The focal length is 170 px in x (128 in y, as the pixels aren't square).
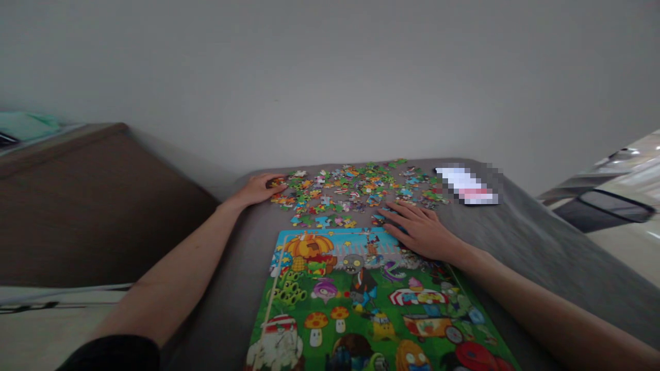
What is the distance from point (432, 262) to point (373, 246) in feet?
0.312

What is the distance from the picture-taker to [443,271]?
0.834ft

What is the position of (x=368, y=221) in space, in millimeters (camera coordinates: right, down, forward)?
(69, 95, 335)

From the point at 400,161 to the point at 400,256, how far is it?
0.331 metres

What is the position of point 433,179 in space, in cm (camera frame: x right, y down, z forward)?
(25.1, -2.5, 42.0)

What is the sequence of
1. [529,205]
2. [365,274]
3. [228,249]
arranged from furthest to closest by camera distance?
[529,205] > [228,249] > [365,274]

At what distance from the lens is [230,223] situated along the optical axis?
30.5 cm

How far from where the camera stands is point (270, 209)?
1.196ft

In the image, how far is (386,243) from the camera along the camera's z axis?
0.971 feet

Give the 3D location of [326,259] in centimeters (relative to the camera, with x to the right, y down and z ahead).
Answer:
(-1.5, 16.3, 27.8)

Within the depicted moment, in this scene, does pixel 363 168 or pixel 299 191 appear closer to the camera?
pixel 299 191

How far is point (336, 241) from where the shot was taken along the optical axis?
30.3 centimetres

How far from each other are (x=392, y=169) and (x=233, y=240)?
0.426m

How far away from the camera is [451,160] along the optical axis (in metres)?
0.473

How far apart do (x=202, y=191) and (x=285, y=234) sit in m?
0.420

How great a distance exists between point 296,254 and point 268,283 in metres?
0.063

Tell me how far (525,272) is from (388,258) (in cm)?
20.3

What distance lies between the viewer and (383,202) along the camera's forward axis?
37.2 centimetres

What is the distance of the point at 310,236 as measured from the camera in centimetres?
31.2

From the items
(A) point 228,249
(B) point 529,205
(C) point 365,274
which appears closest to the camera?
(C) point 365,274

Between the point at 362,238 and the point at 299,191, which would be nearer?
the point at 362,238

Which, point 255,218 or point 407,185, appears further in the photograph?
point 407,185

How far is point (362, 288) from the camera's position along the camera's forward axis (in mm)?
241
